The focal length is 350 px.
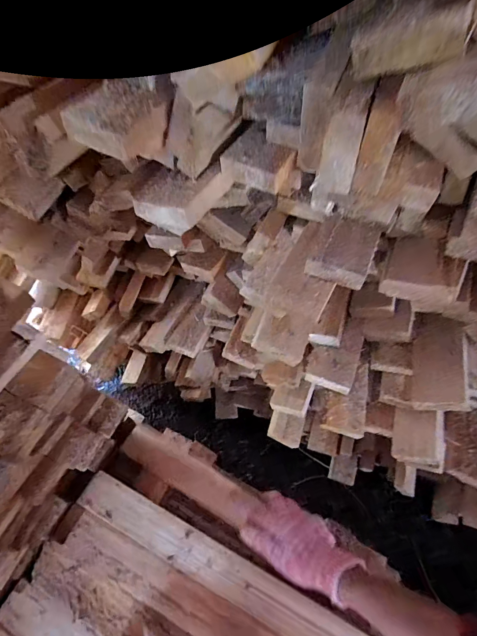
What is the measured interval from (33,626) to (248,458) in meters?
0.563

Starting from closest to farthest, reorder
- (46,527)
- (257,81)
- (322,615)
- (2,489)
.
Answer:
(257,81) → (2,489) → (322,615) → (46,527)

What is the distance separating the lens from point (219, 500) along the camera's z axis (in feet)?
1.732

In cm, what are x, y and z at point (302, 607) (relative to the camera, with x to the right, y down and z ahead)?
(8.4, 38.1, 45.5)

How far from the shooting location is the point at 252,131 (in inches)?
11.75

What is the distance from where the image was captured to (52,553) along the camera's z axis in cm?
48.3

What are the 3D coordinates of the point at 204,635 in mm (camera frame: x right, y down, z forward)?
(-44, 407, 443)

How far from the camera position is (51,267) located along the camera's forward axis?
0.498 meters

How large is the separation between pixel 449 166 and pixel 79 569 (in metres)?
0.622

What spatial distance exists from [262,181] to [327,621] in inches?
21.13

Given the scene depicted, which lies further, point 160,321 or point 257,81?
point 160,321

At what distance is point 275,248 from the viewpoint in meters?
0.379

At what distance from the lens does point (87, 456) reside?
0.501 m

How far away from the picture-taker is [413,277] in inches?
13.29

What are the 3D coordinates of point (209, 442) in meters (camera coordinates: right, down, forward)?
(-0.081, 0.342, 0.956)

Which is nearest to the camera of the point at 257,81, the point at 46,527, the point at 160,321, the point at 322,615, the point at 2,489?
the point at 257,81

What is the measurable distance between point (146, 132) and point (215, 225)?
0.486 ft

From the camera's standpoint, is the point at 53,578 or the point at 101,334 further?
the point at 101,334

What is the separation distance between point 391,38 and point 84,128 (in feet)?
0.645

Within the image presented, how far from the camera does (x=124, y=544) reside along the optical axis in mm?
487

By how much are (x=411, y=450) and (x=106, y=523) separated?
1.392ft

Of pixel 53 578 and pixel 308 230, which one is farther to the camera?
pixel 53 578

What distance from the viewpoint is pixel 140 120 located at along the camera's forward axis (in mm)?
253
